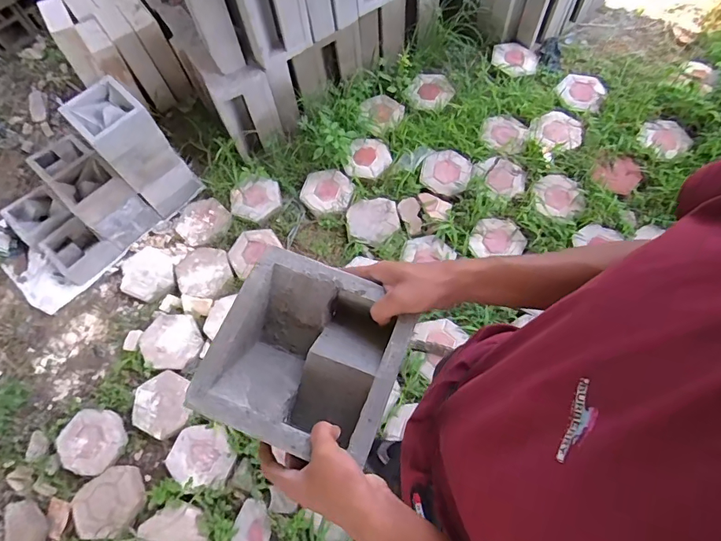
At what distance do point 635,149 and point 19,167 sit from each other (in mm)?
2656

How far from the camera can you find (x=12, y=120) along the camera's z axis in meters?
2.009

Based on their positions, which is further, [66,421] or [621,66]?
[621,66]

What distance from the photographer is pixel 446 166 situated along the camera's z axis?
1.860 meters

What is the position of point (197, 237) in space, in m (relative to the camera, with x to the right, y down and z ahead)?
(-0.637, -0.131, 1.737)

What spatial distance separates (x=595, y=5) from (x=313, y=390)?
2.626m

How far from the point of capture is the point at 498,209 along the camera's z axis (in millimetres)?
1723

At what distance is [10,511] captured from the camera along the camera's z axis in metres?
1.414

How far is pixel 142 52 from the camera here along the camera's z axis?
1.761 meters

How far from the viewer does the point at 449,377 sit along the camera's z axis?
55.6 cm

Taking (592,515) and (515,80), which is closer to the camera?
(592,515)

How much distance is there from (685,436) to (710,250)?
0.338 ft

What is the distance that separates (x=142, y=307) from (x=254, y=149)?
75.2 cm

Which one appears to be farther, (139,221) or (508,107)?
(508,107)

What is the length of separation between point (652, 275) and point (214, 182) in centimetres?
173.8

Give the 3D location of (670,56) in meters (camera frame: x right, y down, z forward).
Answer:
(1.494, -1.034, 2.137)

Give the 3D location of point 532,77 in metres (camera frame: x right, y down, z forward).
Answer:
(0.787, -0.884, 2.027)

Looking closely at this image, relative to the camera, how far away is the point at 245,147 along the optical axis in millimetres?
1750

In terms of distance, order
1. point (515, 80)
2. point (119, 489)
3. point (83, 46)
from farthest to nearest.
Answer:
point (515, 80) > point (83, 46) > point (119, 489)

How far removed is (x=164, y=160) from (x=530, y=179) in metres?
1.403

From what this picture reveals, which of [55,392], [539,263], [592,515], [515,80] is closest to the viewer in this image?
[592,515]

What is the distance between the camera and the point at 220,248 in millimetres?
1737

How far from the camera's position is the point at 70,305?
5.636 ft
